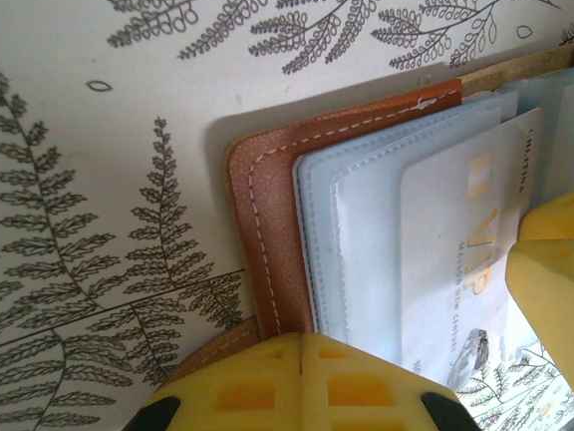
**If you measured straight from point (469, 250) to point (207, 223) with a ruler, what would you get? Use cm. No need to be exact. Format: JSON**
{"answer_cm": 7}

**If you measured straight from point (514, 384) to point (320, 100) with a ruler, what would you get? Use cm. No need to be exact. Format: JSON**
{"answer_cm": 18}

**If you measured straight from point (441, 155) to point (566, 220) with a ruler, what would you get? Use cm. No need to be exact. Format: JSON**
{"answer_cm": 5}

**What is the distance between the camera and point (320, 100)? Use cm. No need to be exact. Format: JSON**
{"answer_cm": 8}

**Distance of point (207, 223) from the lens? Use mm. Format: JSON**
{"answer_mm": 76}

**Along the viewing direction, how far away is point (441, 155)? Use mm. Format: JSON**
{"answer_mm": 83}

